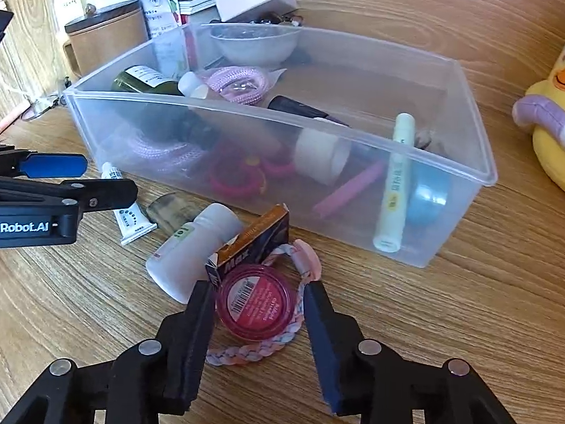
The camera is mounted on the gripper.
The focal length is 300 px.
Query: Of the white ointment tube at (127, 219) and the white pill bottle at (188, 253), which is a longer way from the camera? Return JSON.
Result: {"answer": "white ointment tube"}
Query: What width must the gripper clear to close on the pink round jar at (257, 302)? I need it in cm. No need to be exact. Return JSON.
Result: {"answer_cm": 4}
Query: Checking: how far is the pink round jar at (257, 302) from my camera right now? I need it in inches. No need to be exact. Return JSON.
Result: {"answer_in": 5}
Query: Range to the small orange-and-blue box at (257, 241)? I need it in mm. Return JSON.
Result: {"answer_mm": 143}
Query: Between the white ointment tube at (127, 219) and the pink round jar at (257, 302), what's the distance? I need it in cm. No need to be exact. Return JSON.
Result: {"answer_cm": 10}
